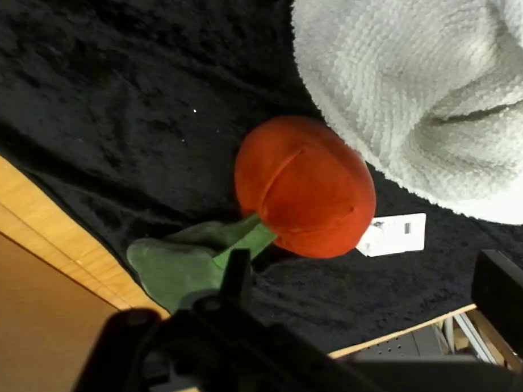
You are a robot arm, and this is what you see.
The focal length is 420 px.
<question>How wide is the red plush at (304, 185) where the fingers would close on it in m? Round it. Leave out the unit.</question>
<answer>0.06</answer>
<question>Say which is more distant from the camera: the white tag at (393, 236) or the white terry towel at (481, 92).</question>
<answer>white tag</answer>
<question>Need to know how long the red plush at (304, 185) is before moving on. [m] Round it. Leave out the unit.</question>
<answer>0.08</answer>
